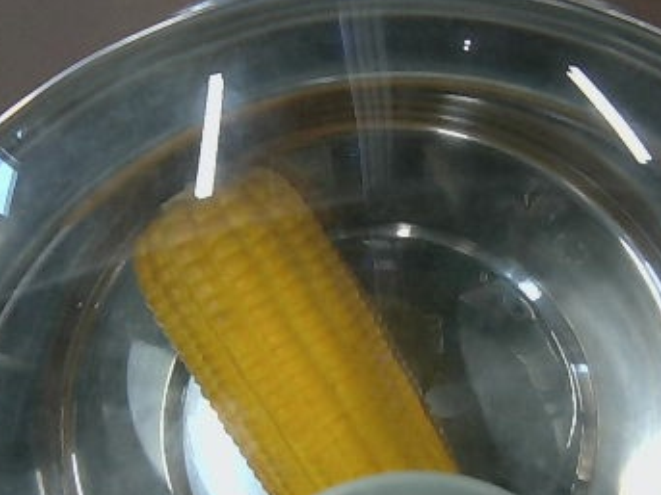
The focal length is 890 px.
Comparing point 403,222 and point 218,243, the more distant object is point 403,222.
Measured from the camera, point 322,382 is 0.221m away.
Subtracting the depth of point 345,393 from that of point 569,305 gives 0.039m.
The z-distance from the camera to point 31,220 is 0.186m.
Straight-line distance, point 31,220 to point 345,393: 0.086m.
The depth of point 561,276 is 0.257m.
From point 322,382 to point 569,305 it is 0.084m.
